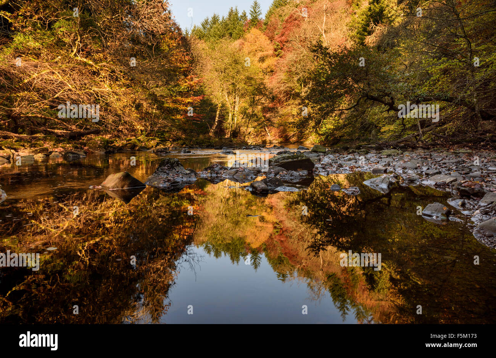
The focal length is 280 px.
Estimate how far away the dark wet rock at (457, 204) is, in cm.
521.1
